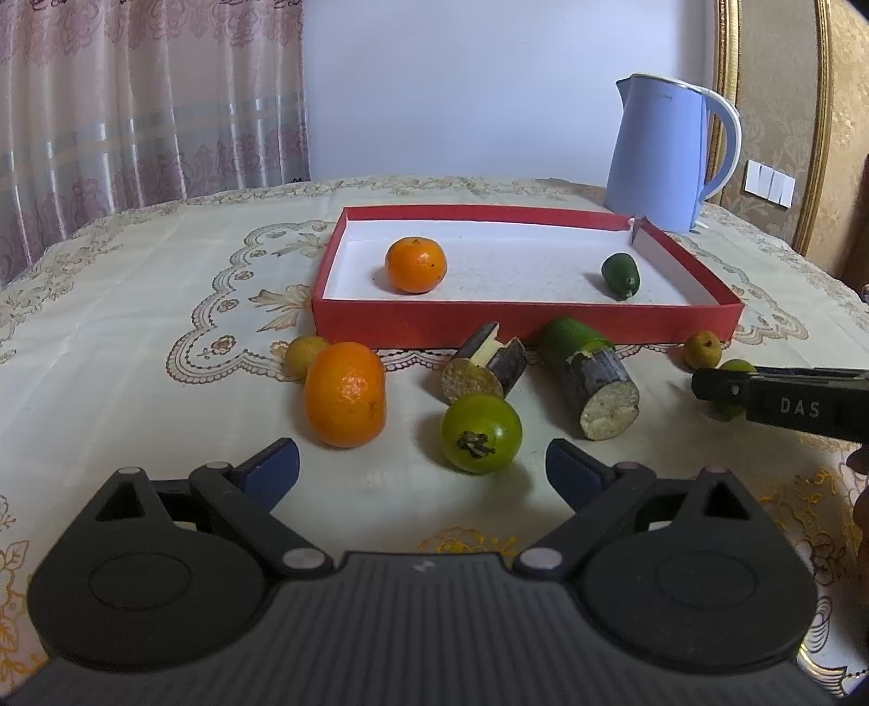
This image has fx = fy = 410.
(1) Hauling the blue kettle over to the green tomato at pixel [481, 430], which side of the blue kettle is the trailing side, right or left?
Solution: right
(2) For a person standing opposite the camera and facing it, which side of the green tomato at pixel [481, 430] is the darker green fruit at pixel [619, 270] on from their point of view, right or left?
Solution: left
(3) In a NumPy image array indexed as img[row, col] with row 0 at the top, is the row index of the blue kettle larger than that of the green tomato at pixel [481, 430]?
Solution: no
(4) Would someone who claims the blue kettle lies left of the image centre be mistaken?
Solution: yes
